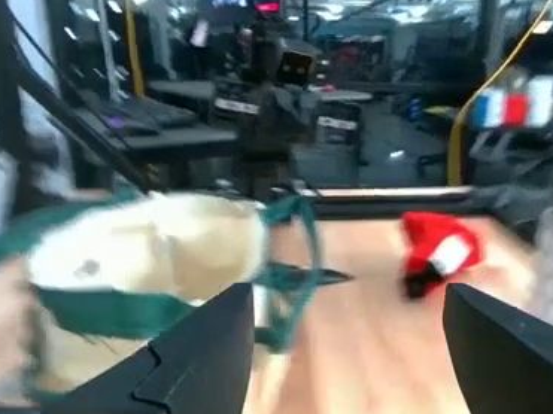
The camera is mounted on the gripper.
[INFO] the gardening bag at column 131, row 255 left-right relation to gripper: left
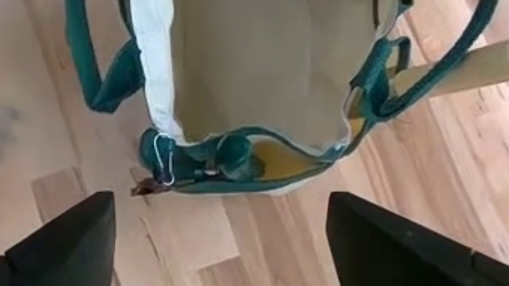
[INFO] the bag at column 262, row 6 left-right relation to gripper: right
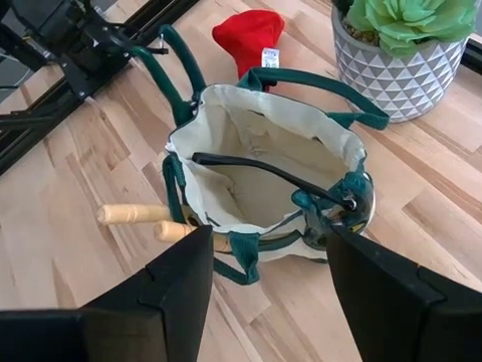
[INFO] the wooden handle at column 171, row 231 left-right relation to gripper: left
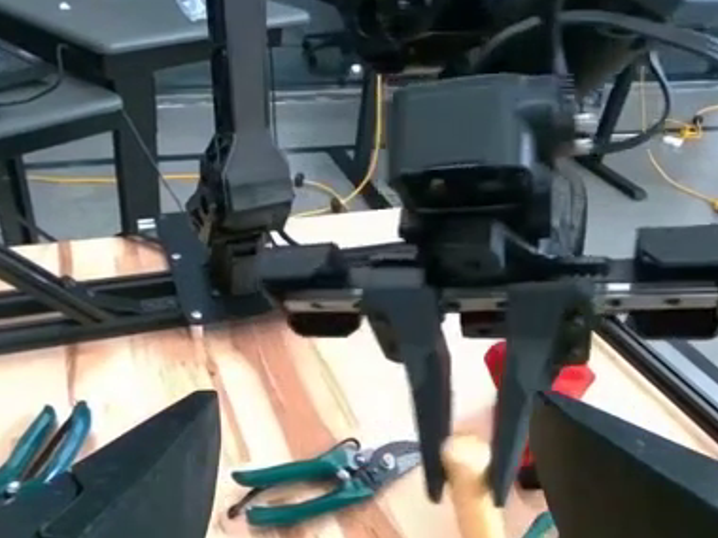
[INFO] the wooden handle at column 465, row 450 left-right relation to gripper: right
